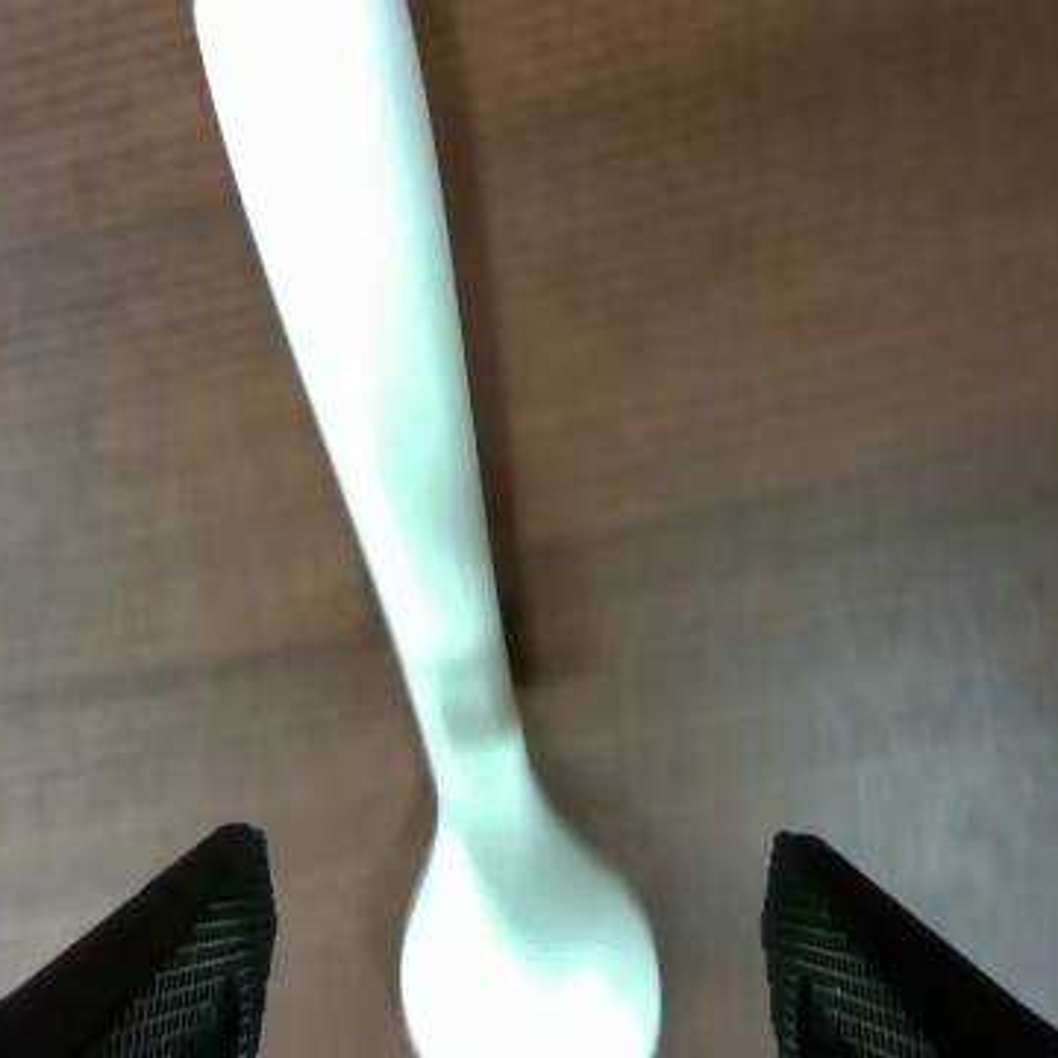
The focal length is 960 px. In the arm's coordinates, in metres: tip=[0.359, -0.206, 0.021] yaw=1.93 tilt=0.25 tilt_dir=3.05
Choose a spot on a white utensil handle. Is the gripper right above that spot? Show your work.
White utensil handle: pixel (312, 74)
Where the gripper would land: (495, 764)
Error right in the image ≈ -0.020 m
Error up in the image ≈ 0.080 m
Image right, in the arm's axes = (cos(yaw), sin(yaw)) = (cos(1.93), sin(1.93)) = (-0.352, 0.936)
Image up, in the arm's axes = (-sin(yaw), cos(yaw)) = (-0.936, -0.352)
Move = error right × image right + error up × image up = -0.020 × (-0.352, 0.936) + 0.080 × (-0.936, -0.352) = (-0.068, -0.047) m
Goal = tip + move = (0.359, -0.206) + (-0.068, -0.047) = (0.291, -0.253) m
Length of the move = √((-0.068)² + (-0.047)²) = 0.083 m
Lined up (within 0.02 m)? 0.083 ≥ 0.02, so no
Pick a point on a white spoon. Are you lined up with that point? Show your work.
White spoon: pixel (530, 953)
Where the gripper would land: (495, 764)
Error right in the image ≈ 0.004 m
Error up in the image ≈ -0.025 m
Image right, in the arm's axes = (cos(yaw), sin(yaw)) = (cos(1.93), sin(1.93)) = (-0.352, 0.936)
Image up, in the arm's axes = (-sin(yaw), cos(yaw)) = (-0.936, -0.352)
Move = error right × image right + error up × image up = 0.004 × (-0.352, 0.936) + (-0.025) × (-0.936, -0.352) = (0.022, 0.013) m
Goal = tip + move = (0.359, -0.206) + (0.022, 0.013) = (0.381, -0.193) m
Length of the move = √(0.022² + 0.013²) = 0.026 m
Lined up (within 0.02 m)? 0.026 ≥ 0.02, so no
